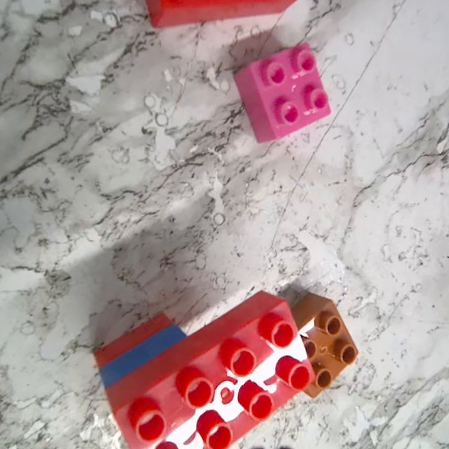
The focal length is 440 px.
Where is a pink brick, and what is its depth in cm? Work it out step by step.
Pixel: (281, 87)
Edges: (245, 108), (320, 80)
Size in pixels = √((320 - 245)² + (108 - 80)²) = 80 px
Actual size ≈ 3.4 cm
Distance from the camera = focal length · actual size / size in pixels = 440 · 3.4 / 80 = 18.7 cm
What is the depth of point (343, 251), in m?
0.23
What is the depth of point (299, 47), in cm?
18.6
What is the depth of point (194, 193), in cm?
18.8
